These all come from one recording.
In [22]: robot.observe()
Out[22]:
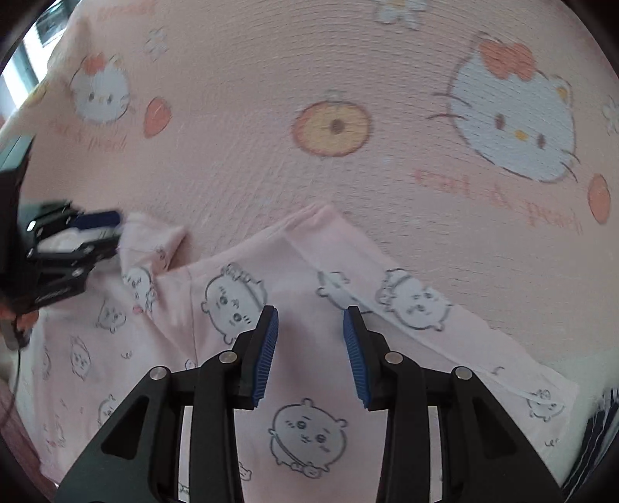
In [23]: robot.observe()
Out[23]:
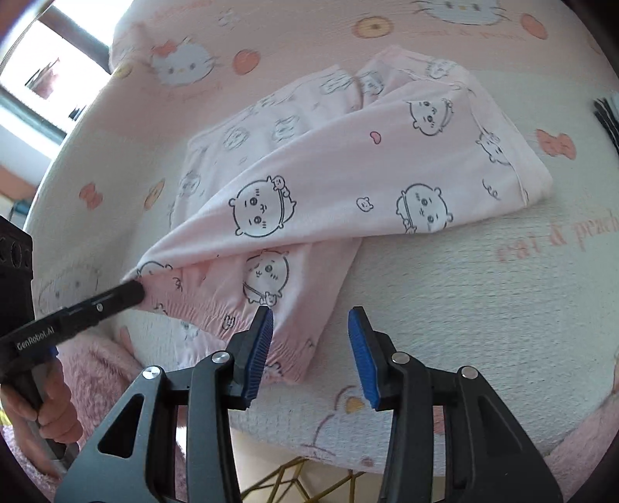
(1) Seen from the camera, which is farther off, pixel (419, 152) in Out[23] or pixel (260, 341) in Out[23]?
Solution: pixel (419, 152) in Out[23]
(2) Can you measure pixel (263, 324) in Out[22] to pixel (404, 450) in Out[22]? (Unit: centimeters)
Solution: 7.2
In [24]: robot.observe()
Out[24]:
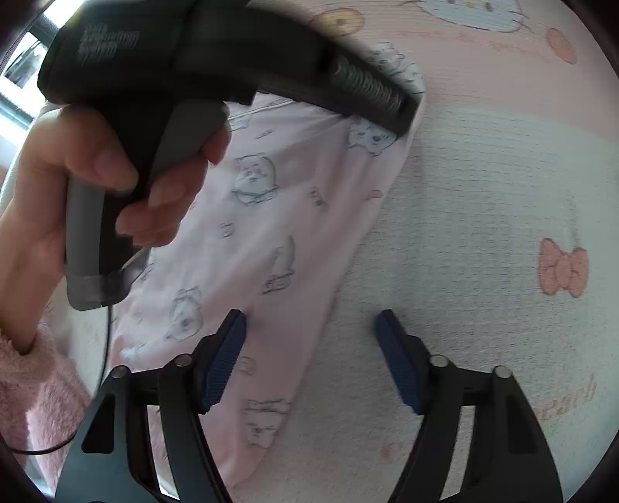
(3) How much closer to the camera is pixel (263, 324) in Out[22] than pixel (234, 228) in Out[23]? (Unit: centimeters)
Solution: 2.9
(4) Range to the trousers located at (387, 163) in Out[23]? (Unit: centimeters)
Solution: 13.1
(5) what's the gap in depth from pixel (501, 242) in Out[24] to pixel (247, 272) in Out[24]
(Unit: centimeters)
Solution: 5.1
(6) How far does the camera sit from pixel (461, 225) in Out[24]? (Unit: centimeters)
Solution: 11.8
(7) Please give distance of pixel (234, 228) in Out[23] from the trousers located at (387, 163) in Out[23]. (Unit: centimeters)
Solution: 9.7
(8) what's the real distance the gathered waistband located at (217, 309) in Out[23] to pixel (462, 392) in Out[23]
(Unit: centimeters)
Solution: 12.6
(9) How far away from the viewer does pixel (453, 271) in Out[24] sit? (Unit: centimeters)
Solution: 11.5
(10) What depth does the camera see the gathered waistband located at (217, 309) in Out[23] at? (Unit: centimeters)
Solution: 12.8
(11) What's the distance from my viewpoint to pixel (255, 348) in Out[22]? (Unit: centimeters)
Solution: 8.0
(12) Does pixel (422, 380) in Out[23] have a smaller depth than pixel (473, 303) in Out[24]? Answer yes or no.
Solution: yes
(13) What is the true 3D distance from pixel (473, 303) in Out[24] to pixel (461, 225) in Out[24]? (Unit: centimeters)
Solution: 4.6
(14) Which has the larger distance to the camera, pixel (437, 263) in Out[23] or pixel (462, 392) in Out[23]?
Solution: pixel (437, 263) in Out[23]
